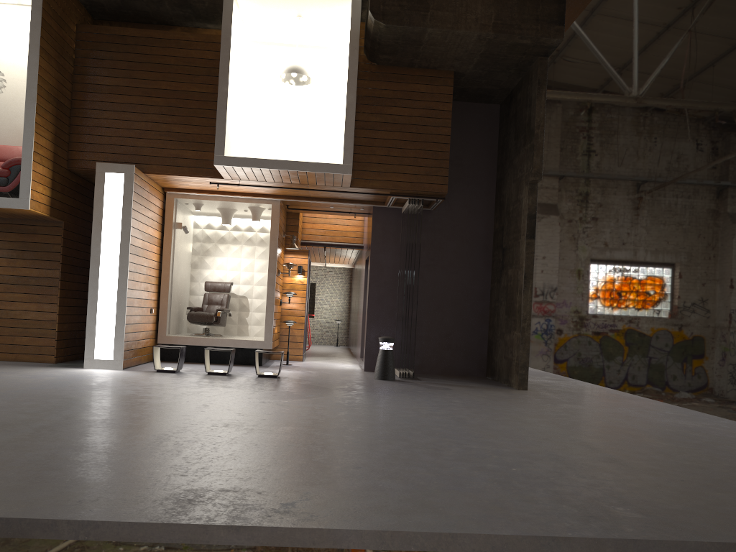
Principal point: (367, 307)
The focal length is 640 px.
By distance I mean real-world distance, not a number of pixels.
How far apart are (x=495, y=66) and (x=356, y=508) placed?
862 cm

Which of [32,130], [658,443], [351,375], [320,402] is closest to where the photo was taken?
[658,443]

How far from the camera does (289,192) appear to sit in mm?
11013

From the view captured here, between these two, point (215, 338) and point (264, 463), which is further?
point (215, 338)

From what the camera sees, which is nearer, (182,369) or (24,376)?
(24,376)

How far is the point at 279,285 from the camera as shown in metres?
12.5

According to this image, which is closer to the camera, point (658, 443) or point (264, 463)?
point (264, 463)

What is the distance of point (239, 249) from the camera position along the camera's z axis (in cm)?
1304

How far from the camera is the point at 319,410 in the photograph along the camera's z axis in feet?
21.7

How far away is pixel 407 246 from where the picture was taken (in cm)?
1074

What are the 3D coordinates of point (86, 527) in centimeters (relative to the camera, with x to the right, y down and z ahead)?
(-128, 100, 290)

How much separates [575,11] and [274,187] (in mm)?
7662

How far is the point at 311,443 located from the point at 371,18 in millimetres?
6569

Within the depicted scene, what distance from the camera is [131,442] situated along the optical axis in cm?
458

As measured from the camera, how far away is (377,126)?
10283mm

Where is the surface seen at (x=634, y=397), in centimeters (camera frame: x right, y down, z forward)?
(401, 135, 958)

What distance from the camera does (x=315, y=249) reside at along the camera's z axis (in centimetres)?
1493

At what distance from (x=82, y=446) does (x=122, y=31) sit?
8013 millimetres

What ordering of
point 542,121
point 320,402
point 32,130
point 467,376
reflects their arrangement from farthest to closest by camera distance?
point 467,376
point 542,121
point 32,130
point 320,402

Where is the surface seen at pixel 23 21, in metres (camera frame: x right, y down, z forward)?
(-5.41, -4.49, 9.99)

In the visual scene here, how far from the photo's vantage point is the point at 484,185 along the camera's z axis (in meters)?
11.8

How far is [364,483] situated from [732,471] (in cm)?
286

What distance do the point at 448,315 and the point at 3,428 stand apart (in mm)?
8157
